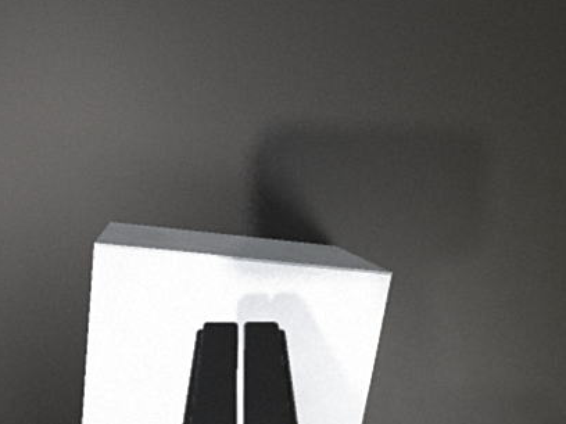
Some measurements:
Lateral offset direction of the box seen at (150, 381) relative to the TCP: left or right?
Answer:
left
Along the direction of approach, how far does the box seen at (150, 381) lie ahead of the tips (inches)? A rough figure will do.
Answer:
around 1 in
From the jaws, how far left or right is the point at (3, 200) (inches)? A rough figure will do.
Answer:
left: 3 in
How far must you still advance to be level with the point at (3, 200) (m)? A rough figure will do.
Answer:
around 0.08 m
